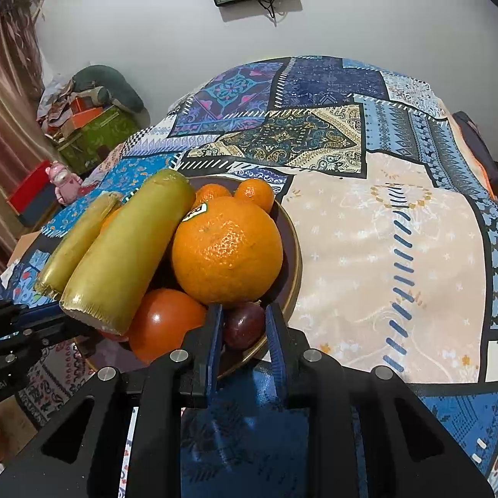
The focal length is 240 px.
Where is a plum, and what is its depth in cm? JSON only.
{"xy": [244, 326], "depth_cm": 12.0}
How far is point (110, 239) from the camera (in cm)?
10.3
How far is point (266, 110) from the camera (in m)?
0.37
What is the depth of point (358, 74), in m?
0.33
